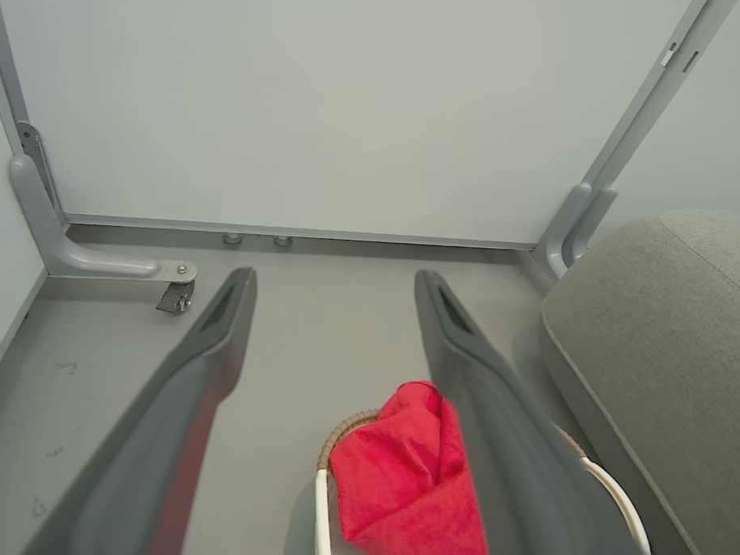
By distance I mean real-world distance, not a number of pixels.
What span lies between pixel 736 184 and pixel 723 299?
2.195 feet

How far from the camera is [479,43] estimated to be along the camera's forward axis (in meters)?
0.569

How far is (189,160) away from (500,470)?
2.092 feet

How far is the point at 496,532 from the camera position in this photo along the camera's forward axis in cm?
6.5

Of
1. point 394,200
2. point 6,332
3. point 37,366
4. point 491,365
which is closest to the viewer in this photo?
point 491,365

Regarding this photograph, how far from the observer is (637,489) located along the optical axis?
508 millimetres

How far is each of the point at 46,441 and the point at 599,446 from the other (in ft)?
2.357

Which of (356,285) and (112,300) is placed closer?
(112,300)

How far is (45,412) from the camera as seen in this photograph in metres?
0.449

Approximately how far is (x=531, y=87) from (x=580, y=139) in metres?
0.160

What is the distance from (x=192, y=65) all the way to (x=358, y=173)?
0.306 metres

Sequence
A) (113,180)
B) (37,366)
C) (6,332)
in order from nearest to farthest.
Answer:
(6,332), (37,366), (113,180)

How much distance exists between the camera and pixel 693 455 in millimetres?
442

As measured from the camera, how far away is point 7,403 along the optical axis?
0.442 meters

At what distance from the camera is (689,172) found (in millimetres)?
843

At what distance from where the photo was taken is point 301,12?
1.583 feet

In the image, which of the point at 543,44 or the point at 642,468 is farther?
the point at 543,44

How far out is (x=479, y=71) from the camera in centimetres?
59.9

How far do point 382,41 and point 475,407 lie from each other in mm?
580

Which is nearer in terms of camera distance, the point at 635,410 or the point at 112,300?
the point at 635,410

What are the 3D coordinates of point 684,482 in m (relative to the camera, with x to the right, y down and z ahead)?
(0.338, 0.221, 0.449)

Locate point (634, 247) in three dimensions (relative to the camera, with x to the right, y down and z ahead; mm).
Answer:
(339, -39, 531)

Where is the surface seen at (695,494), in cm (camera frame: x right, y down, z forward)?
(34.2, 22.8, 43.7)
